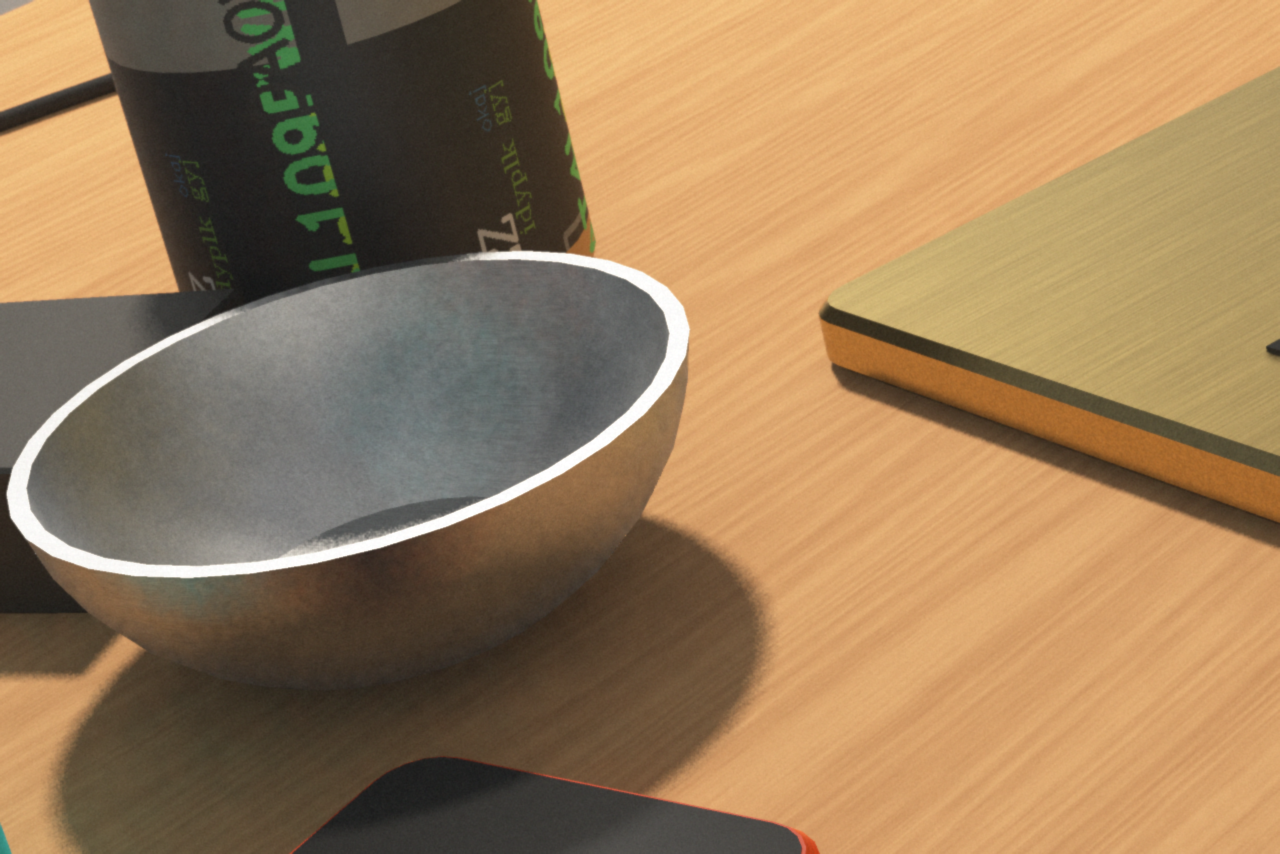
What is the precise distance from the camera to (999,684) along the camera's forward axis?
40.7 centimetres

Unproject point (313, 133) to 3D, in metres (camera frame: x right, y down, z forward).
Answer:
(-0.058, -0.052, 0.520)

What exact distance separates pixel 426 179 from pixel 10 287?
0.152 meters

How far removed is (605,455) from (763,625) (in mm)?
39

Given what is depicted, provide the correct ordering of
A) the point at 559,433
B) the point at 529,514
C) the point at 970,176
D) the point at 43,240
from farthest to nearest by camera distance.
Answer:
the point at 43,240
the point at 970,176
the point at 559,433
the point at 529,514

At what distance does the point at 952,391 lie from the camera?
0.482 meters

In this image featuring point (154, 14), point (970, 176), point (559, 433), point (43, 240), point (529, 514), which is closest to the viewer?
point (529, 514)

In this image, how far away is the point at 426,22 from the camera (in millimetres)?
519

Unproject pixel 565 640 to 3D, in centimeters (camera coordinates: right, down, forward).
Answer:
(-1.1, 3.2, 44.5)

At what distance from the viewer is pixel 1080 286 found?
19.31 inches

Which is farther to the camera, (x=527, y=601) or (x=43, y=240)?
(x=43, y=240)

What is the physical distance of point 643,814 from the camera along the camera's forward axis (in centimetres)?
38.1

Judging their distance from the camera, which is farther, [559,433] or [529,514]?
[559,433]

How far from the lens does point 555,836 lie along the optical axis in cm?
38.1

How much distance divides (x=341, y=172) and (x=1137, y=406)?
6.12 inches

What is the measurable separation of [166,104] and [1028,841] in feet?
0.764

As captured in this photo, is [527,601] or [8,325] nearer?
[527,601]

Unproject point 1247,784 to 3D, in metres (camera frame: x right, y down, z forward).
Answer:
(0.077, 0.045, 0.372)

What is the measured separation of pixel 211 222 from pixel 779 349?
0.106 m

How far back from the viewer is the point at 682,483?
484 mm

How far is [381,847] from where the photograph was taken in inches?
15.28

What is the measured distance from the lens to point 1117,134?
0.581 meters

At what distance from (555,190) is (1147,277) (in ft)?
0.392
